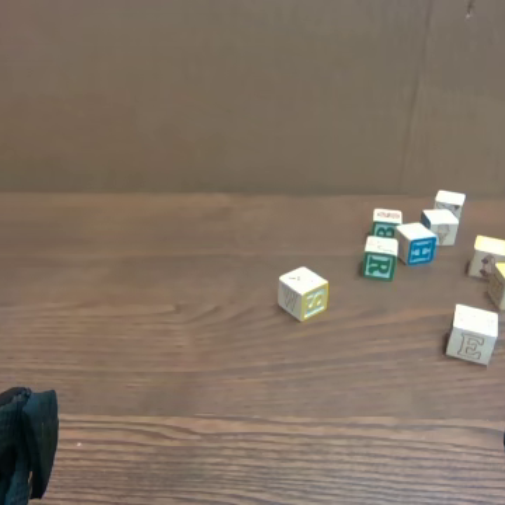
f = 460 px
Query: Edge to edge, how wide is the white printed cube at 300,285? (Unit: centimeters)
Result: 4.6 centimeters.
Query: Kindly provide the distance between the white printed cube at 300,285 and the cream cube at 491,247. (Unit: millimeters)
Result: 196 millimeters.
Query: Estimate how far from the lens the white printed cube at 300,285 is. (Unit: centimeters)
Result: 38.0 centimeters.
